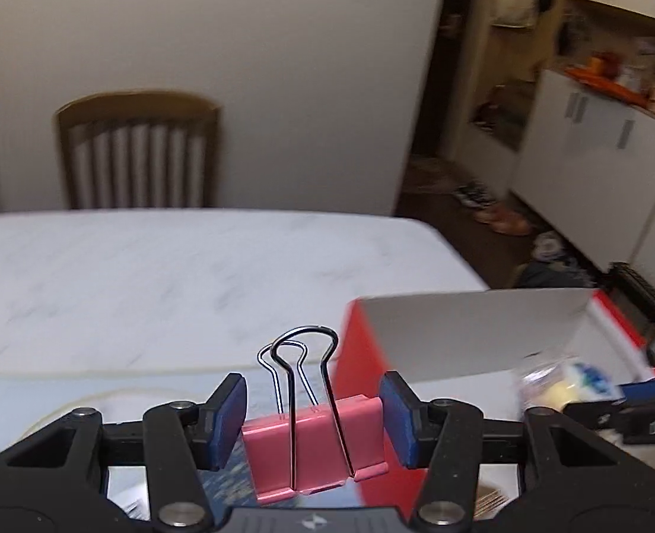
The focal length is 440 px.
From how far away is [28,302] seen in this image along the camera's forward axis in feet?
1.346

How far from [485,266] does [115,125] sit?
176.0cm

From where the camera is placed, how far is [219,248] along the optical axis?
1.821 feet

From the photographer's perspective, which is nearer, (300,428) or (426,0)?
(300,428)

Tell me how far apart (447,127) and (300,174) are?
7.047ft

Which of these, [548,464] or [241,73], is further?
[241,73]

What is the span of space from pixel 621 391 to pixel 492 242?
2.222 meters

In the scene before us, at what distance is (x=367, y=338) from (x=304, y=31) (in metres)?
1.046

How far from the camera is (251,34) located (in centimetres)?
105.4

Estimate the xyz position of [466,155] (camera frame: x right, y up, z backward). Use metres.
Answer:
(0.994, 0.792, -3.000)

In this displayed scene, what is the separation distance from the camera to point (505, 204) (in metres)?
2.638

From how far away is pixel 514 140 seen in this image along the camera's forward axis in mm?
2519

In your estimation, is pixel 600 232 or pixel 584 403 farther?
pixel 600 232

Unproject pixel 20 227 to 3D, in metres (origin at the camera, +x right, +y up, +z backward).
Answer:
(-0.432, 0.057, -0.518)

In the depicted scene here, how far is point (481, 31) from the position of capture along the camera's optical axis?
2.608 meters

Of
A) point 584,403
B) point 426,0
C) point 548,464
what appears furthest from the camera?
point 426,0

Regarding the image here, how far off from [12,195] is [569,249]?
2.546 metres

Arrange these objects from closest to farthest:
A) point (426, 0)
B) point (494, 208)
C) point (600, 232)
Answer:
1. point (426, 0)
2. point (600, 232)
3. point (494, 208)

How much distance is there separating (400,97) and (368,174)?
0.890ft

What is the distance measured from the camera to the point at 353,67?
1.184 meters

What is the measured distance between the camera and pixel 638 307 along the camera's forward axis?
1.538 m

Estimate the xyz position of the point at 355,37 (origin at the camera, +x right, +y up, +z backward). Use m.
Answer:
(0.083, 0.642, -1.130)

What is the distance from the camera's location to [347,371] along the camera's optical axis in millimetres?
341
